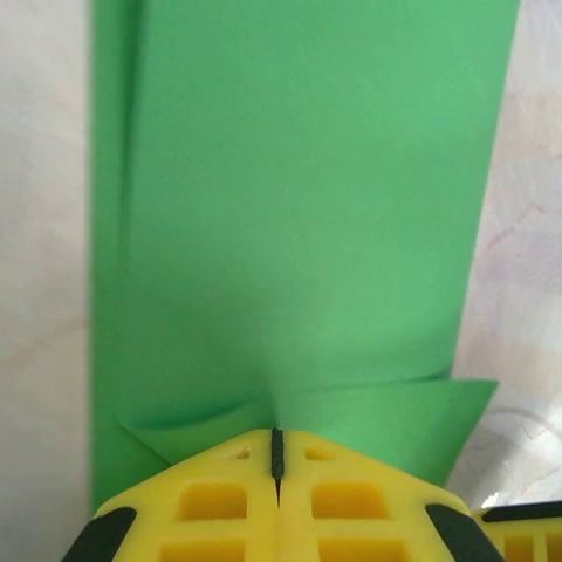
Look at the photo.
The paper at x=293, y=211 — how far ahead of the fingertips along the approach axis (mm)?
15 mm
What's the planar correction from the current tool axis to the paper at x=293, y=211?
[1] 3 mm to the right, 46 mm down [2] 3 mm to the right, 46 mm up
[2]
